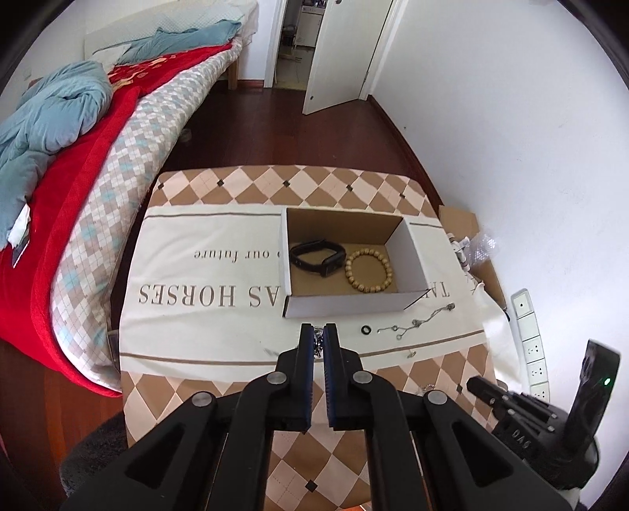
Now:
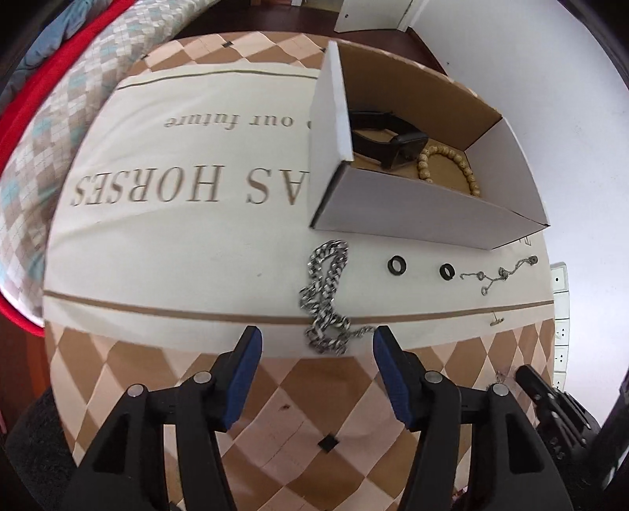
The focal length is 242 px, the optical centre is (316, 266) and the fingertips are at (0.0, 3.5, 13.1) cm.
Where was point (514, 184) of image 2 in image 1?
[410, 266]
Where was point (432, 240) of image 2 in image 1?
[357, 313]
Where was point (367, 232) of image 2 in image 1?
[314, 316]
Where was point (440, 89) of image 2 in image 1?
[354, 217]
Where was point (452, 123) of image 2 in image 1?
[369, 232]
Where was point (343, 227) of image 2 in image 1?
[300, 315]
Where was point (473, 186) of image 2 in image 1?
[388, 271]
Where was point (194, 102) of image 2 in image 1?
[209, 240]
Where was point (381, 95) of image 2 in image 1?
[317, 230]
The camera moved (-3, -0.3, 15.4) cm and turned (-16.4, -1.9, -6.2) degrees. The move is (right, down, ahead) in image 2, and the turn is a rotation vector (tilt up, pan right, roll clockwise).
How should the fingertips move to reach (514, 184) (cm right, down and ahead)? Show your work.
In image 1: (410, 266)
Lens distortion: too large to triangulate
Depth ~ 15.3 cm
Right of the camera ~ 17.7 cm
Down from the camera ~ -7.4 cm
From the fingertips = (right, down, depth) - fingertips = (17.7, -7.4, 15.3) - (0.0, 3.5, 13.1) = (17.7, -10.9, 2.2) cm
Between the fingers? no
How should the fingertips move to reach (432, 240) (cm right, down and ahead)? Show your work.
In image 1: (357, 313)
Lens distortion: too large to triangulate
Depth ~ 16.7 cm
Right of the camera ~ 8.8 cm
Down from the camera ~ -2.0 cm
From the fingertips = (right, down, depth) - fingertips = (8.8, -2.0, 16.7) - (0.0, 3.5, 13.1) = (8.8, -5.5, 3.6) cm
Between the fingers? no
